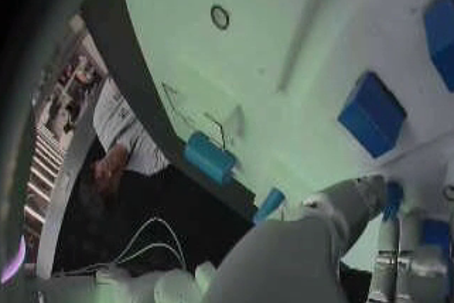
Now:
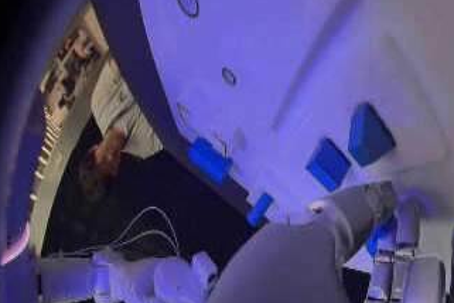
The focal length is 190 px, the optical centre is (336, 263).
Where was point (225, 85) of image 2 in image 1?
[216, 33]
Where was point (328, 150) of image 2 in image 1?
[373, 92]
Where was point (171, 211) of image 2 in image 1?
[175, 223]
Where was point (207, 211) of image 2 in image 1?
[213, 221]
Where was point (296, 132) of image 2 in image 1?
[315, 82]
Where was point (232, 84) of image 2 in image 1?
[225, 27]
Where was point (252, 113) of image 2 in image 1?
[252, 70]
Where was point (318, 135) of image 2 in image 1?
[353, 76]
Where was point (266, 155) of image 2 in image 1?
[273, 134]
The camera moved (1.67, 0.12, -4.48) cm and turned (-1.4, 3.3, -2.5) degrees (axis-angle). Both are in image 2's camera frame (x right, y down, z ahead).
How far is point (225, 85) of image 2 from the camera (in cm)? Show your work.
Same point in image 1: (216, 33)
Lens distortion: too large to triangulate
Depth: about 10.0 cm
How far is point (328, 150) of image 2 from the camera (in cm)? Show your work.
Same point in image 1: (373, 92)
Lens distortion: too large to triangulate
Depth: about 10.2 cm
